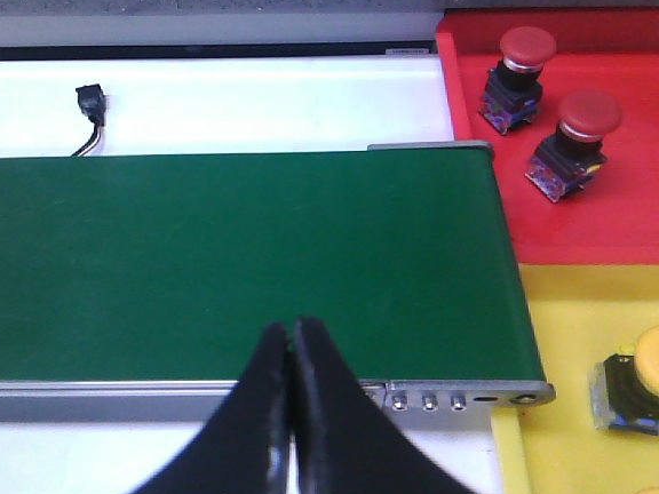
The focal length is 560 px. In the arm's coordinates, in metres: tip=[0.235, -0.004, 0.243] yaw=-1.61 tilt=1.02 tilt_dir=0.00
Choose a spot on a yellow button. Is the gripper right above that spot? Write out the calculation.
Yellow button: pixel (648, 344)
Where the gripper would land: below the picture
Error right in the picture ~ 0.154 m
Error up in the picture ~ 0.069 m
Picture right, in the arm's axes = (cos(yaw), sin(yaw)) = (cos(-1.61), sin(-1.61)) = (-0.039, -0.999)
Picture up, in the arm's axes = (-sin(yaw), cos(yaw)) = (0.999, -0.039)
Move = error right * picture right + error up * picture up = 0.154 * (-0.039, -0.999) + 0.069 * (0.999, -0.039) = (0.063, -0.157) m
Goal = tip + move = (0.235, -0.004) + (0.063, -0.157) = (0.298, -0.161) m
Distance to move = sqrt(0.063**2 + (-0.157)**2) = 0.169 m
Lined up (within 0.02 m)? 0.169 >= 0.02, so no
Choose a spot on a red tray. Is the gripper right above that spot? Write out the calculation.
Red tray: pixel (606, 224)
Where the gripper would land: below the picture
Error right in the picture ~ 0.199 m
Error up in the picture ~ 0.187 m
Picture right, in the arm's axes = (cos(yaw), sin(yaw)) = (cos(-1.61), sin(-1.61)) = (-0.039, -0.999)
Picture up, in the arm's axes = (-sin(yaw), cos(yaw)) = (0.999, -0.039)
Move = error right * picture right + error up * picture up = 0.199 * (-0.039, -0.999) + 0.187 * (0.999, -0.039) = (0.179, -0.206) m
Goal = tip + move = (0.235, -0.004) + (0.179, -0.206) = (0.414, -0.210) m
Distance to move = sqrt(0.179**2 + (-0.206)**2) = 0.273 m
Lined up (within 0.02 m)? 0.273 >= 0.02, so no
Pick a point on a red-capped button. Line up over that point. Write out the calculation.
Red-capped button: pixel (528, 46)
Where the gripper would land: below the picture
Error right in the picture ~ 0.153 m
Error up in the picture ~ 0.287 m
Picture right, in the arm's axes = (cos(yaw), sin(yaw)) = (cos(-1.61), sin(-1.61)) = (-0.039, -0.999)
Picture up, in the arm's axes = (-sin(yaw), cos(yaw)) = (0.999, -0.039)
Move = error right * picture right + error up * picture up = 0.153 * (-0.039, -0.999) + 0.287 * (0.999, -0.039) = (0.281, -0.164) m
Goal = tip + move = (0.235, -0.004) + (0.281, -0.164) = (0.516, -0.168) m
Distance to move = sqrt(0.281**2 + (-0.164)**2) = 0.325 m
Lined up before moving (within 0.02 m)? 0.325 >= 0.02, so no
